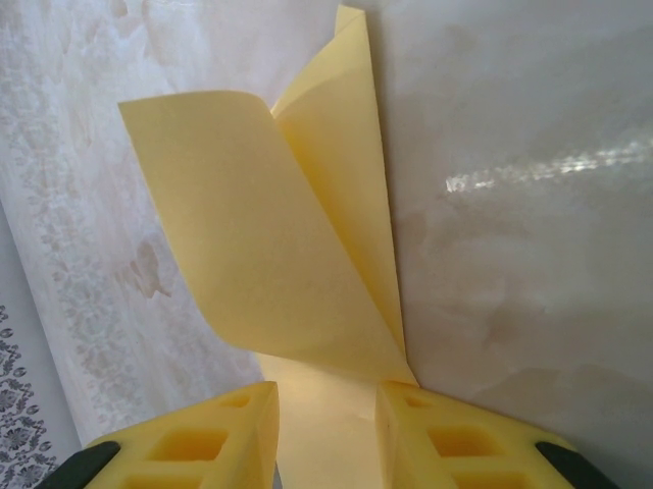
Between pixel 377,362 and pixel 172,388, the object deeper in the scene is pixel 172,388.
Between pixel 23,142 and pixel 160,286, the object deeper in the scene is pixel 23,142.
Between pixel 119,414 and pixel 342,67, the object deeper in the scene is pixel 119,414.
The camera depth at pixel 117,89 is 16.1 centimetres.
The estimated distance from pixel 160,286 to pixel 23,142 is 24.8 centimetres.
